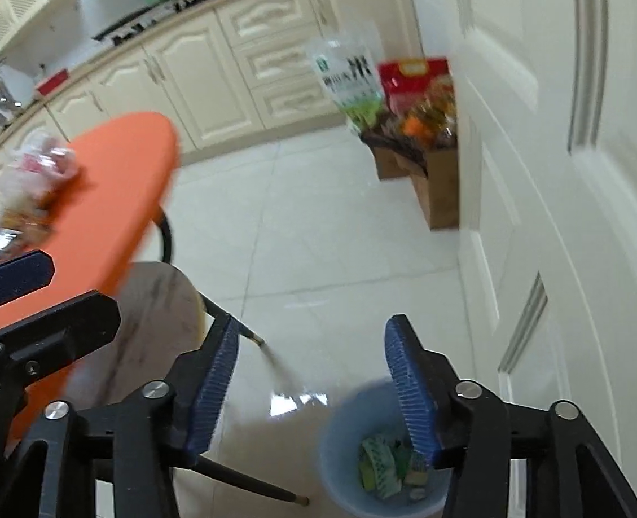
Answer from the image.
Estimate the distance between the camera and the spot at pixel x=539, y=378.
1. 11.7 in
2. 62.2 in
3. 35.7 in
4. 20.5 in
1. 11.7 in
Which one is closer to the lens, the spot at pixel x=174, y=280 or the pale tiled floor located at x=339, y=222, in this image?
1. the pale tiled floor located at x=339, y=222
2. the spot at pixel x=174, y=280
2. the spot at pixel x=174, y=280
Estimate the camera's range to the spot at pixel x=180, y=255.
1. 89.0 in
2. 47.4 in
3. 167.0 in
2. 47.4 in
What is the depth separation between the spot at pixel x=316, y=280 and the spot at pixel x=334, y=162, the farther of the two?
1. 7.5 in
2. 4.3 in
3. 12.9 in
3. 12.9 in
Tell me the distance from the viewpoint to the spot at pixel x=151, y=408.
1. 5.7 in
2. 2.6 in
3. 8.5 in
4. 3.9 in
2. 2.6 in
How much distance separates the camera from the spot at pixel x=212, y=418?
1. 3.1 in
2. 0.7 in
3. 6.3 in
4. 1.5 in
1. 3.1 in
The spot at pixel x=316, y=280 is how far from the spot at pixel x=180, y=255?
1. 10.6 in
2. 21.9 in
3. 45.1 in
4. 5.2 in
2. 21.9 in
